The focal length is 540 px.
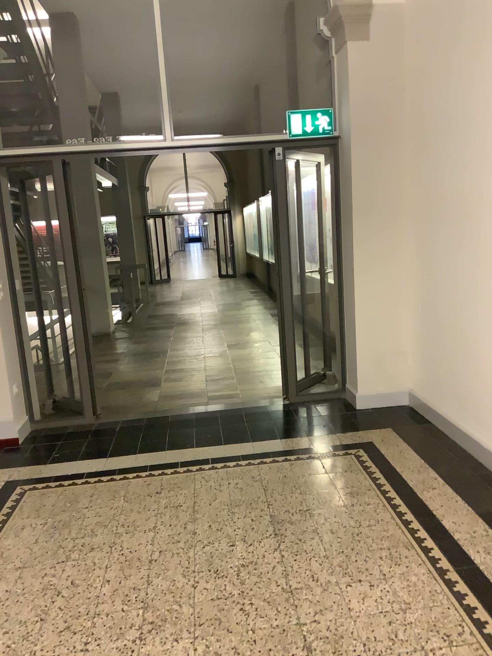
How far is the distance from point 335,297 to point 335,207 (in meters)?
0.81

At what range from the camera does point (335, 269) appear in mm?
4730

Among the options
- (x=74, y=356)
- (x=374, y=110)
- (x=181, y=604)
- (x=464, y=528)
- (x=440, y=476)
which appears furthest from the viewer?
(x=74, y=356)

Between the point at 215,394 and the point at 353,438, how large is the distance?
1.53 metres

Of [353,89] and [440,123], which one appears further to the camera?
[353,89]

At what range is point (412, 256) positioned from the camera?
13.8ft

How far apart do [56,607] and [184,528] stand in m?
0.72

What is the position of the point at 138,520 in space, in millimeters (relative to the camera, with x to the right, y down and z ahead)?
(-565, 1057, 2881)

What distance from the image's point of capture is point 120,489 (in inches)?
128

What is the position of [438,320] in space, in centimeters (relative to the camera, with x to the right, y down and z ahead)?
(135, 0, 380)

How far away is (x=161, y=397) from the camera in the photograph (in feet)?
16.1

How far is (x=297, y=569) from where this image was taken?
238 centimetres

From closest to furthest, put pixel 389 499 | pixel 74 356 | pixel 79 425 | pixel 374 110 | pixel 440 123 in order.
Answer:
pixel 389 499, pixel 440 123, pixel 374 110, pixel 79 425, pixel 74 356

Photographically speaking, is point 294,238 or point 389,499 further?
point 294,238

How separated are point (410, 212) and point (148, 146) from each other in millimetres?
2078

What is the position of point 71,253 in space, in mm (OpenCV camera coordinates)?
(-1384, -536, 4344)

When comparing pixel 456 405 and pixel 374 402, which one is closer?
pixel 456 405

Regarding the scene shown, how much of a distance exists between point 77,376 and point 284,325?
6.27 ft

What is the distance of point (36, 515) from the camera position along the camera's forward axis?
299 centimetres

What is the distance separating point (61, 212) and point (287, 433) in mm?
2414

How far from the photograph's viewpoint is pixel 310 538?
2.61 meters

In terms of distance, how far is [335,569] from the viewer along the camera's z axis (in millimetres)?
2363

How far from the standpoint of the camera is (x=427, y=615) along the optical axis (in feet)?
6.75
